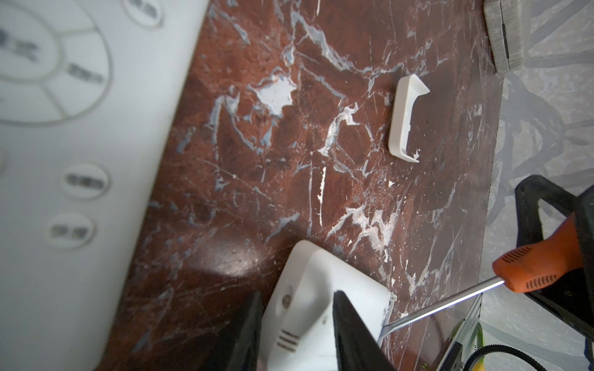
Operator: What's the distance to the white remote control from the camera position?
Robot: 1.8 inches
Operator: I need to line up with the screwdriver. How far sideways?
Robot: 6.6 inches to the right
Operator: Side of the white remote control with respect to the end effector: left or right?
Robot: left
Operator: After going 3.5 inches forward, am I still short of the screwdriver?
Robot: no
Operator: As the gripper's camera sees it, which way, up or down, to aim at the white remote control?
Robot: up
